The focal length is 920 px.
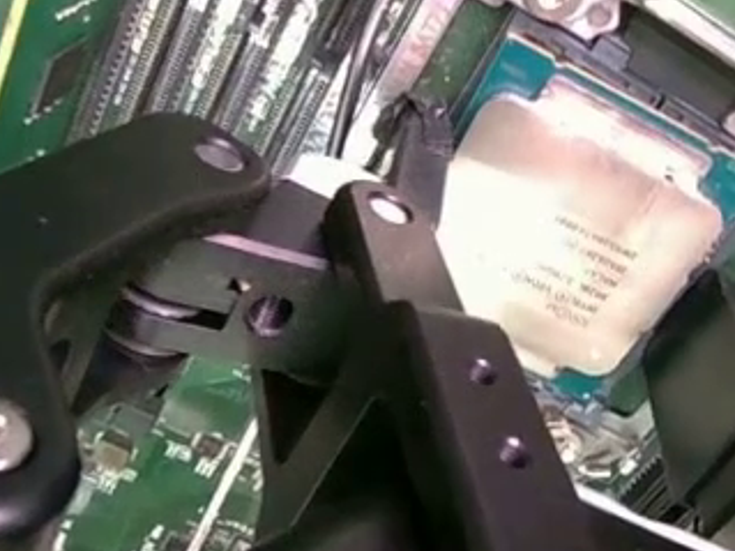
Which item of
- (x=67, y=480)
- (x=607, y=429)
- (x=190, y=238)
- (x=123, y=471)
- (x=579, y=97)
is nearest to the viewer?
(x=67, y=480)

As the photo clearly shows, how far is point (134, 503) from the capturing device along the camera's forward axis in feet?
0.672

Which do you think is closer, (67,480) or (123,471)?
(67,480)

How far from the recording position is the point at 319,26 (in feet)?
0.458

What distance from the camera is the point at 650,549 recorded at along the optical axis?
86mm

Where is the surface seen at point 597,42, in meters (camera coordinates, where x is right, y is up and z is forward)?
(0.034, 0.034, 0.132)

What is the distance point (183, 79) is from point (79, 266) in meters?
0.066

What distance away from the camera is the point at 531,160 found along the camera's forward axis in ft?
0.453

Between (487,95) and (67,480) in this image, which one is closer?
(67,480)

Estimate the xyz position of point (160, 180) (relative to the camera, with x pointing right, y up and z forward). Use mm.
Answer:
(-22, 10, 103)

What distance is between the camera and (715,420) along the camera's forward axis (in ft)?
0.414

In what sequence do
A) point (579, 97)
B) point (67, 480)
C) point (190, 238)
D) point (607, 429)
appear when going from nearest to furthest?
point (67, 480) → point (190, 238) → point (579, 97) → point (607, 429)

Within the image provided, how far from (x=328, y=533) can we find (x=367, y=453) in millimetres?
18

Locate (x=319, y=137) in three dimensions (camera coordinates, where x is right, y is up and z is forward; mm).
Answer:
(-7, 22, 149)

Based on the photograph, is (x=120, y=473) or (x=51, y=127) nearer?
(x=51, y=127)

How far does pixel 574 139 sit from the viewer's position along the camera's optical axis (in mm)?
135

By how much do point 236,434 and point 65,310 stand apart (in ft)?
0.347

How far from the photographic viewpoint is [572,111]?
0.135m

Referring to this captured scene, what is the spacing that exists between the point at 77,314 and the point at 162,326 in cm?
1.8

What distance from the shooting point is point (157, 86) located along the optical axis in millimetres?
148

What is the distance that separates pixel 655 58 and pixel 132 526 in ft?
0.492

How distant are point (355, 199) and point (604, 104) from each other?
4.5cm

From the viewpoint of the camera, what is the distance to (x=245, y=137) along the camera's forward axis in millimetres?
151
